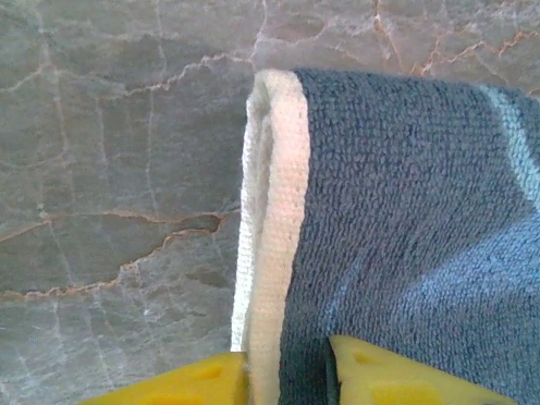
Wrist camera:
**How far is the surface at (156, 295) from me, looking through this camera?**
~0.102 metres

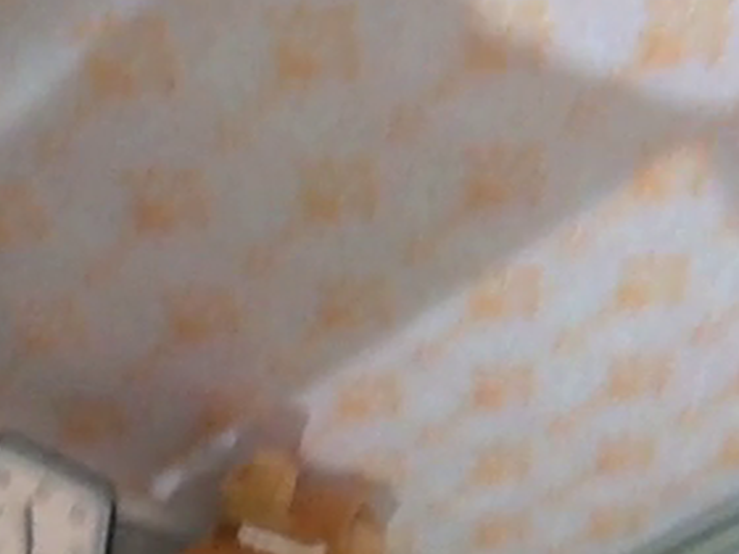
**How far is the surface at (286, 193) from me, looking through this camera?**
~0.579 metres

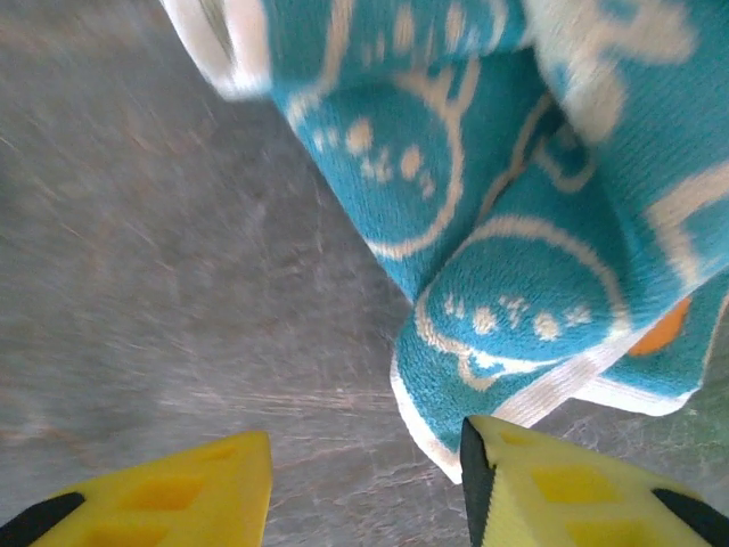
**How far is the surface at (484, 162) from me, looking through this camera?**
~0.121 metres

